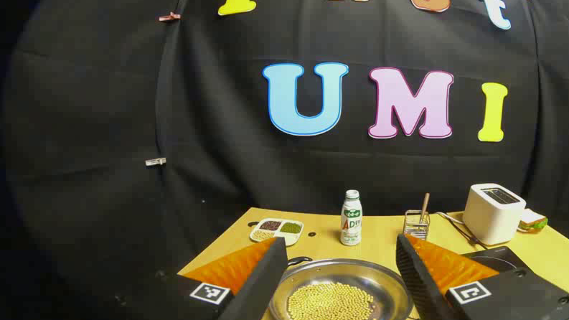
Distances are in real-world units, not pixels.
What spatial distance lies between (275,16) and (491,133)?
113.2 centimetres

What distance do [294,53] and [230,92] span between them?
0.322 metres

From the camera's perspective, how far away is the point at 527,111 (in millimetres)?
599

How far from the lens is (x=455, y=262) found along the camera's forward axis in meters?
0.095

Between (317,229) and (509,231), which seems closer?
(509,231)

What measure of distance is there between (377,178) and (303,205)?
0.336 metres

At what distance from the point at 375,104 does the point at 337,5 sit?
0.521m

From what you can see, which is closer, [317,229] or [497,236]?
[497,236]

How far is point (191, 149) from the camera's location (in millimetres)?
979

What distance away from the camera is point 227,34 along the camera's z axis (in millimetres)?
874

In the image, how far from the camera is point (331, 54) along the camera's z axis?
807mm

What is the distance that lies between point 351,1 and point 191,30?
77.7 centimetres

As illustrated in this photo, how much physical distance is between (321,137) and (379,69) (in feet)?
1.278

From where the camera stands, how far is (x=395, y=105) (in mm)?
796

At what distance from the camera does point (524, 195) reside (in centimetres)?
68.3

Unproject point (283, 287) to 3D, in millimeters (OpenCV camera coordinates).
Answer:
(-23, 361, 495)

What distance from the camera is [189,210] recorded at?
39.67 inches

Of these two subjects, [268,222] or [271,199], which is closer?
[268,222]

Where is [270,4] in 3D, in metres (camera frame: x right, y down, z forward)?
(-0.108, -0.762, 0.801)

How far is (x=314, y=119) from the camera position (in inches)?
34.38

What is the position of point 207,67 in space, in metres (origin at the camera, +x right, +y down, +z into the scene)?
(-0.369, -0.444, 0.915)
